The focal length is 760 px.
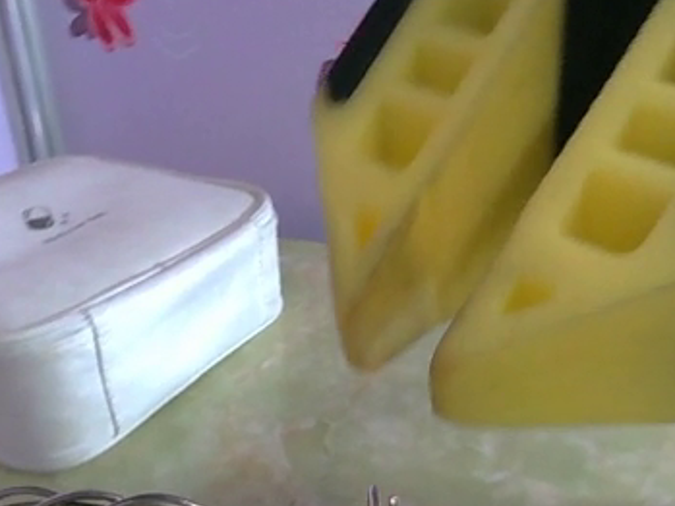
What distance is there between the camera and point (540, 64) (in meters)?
0.118

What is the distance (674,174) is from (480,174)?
0.031 m

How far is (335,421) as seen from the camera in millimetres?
467

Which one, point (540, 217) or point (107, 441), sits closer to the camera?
point (540, 217)

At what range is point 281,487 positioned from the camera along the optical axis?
16.27 inches

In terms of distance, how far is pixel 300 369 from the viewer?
521mm

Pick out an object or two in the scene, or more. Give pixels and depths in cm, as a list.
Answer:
- white rounded-square box (37, 282): 44.2 cm

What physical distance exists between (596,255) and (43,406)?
0.382m

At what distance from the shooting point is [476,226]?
11.9 cm

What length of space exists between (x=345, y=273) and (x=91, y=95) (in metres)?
0.770

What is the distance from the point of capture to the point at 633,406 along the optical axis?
97 millimetres

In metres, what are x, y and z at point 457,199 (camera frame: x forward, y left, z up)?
(0.112, -0.018, 0.008)

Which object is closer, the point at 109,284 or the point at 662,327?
the point at 662,327

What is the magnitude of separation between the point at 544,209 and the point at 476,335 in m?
0.018

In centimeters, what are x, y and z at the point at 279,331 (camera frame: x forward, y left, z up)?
(57.2, 4.3, -6.0)

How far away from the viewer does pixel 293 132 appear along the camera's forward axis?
2.458 feet

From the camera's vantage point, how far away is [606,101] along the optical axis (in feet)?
0.320

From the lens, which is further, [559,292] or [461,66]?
[461,66]
